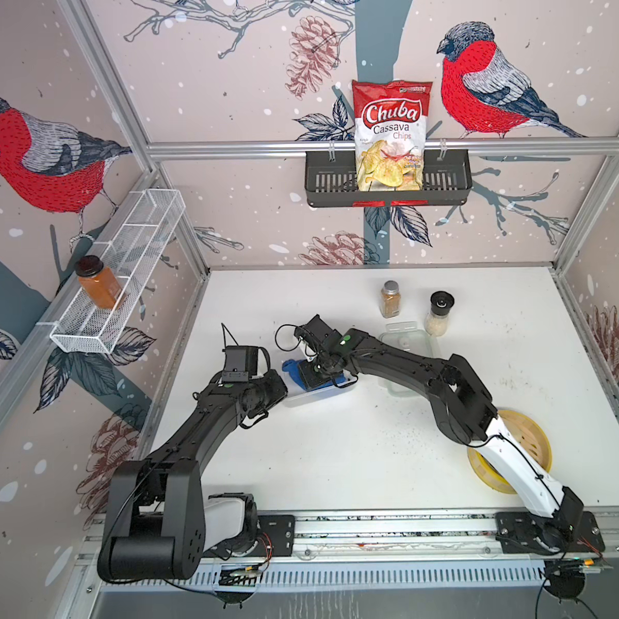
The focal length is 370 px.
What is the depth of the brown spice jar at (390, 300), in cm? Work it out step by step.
True span ≈ 11.1 cm
Endpoints: (390, 280), (390, 319)
Span in the image = 319 - 280 = 39 px
Distance from the camera = focal length × true span / span in the image = 370 × 11.1 / 39 = 105.3 cm
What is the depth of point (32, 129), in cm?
65.5
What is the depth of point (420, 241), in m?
1.229
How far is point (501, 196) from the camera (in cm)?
112.3
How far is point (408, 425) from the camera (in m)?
0.895
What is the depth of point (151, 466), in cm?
44.7
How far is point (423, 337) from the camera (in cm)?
105.6
